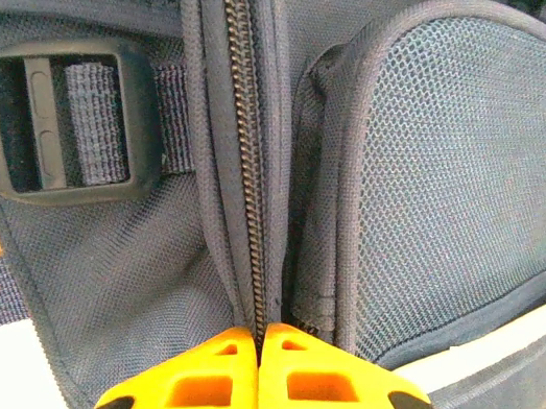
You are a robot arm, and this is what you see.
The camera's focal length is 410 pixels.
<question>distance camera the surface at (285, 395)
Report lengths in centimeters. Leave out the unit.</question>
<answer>6.4</answer>
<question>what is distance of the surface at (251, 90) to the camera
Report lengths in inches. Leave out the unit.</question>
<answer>3.2</answer>
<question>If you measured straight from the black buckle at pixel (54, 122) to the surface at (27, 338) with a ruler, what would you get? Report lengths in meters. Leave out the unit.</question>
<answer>0.094</answer>
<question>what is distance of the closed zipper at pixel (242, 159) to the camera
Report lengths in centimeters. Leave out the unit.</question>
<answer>8.5</answer>
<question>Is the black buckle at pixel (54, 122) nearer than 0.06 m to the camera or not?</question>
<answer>No.</answer>
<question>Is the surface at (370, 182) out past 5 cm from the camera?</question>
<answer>Yes.</answer>
